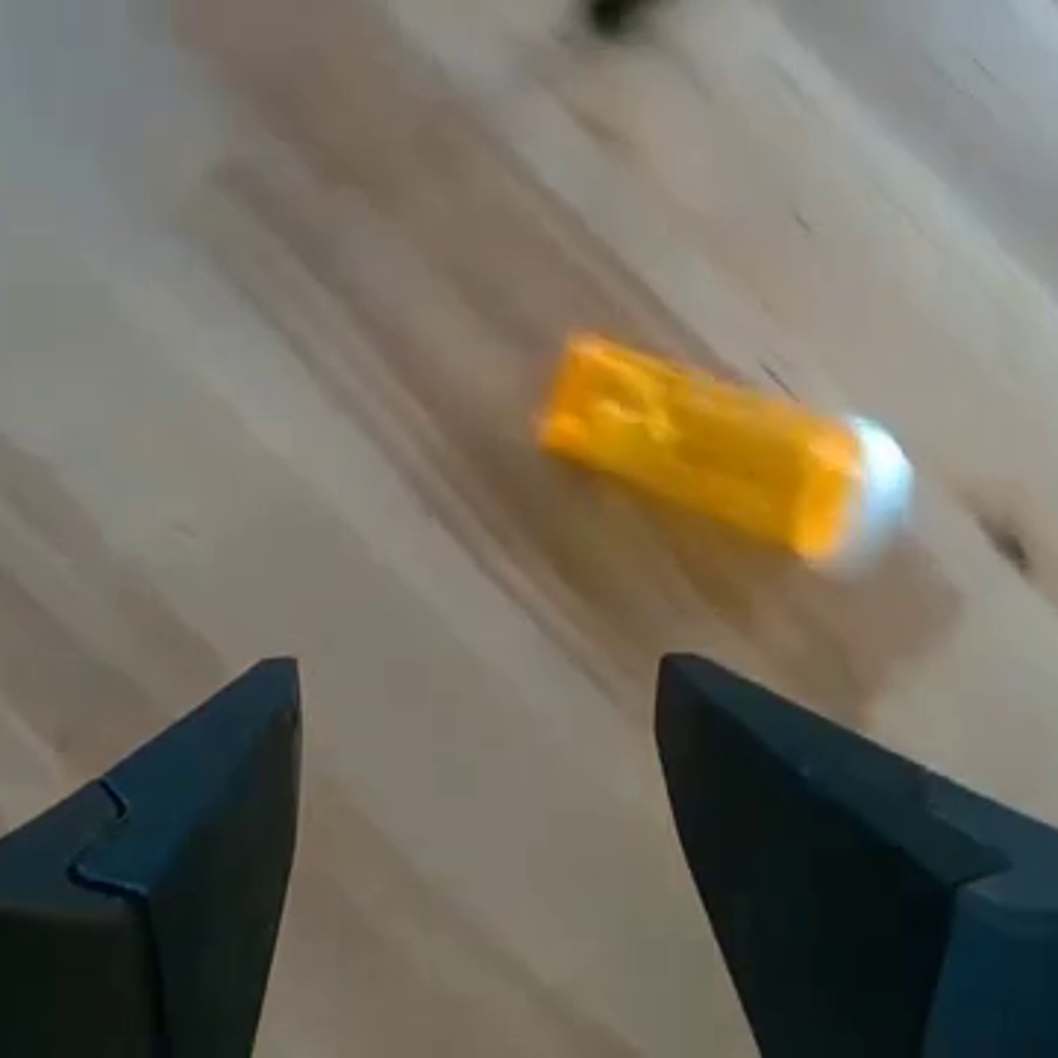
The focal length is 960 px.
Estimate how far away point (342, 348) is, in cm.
19.2
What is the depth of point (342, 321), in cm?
19.2
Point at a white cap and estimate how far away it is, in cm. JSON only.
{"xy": [886, 501], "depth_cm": 19.1}
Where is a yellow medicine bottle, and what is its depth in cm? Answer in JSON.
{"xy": [800, 474], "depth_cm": 17.8}
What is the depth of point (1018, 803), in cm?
19.9
